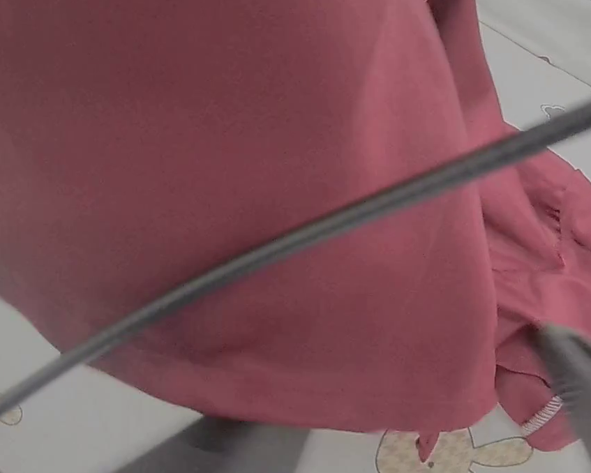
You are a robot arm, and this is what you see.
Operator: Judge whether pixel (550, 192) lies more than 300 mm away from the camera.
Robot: no
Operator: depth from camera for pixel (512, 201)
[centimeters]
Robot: approx. 18 cm
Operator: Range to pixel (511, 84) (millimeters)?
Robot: approx. 346 mm
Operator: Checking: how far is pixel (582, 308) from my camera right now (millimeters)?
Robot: approx. 132 mm
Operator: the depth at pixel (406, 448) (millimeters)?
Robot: approx. 177 mm
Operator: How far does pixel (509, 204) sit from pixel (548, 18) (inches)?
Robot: approx. 17 in
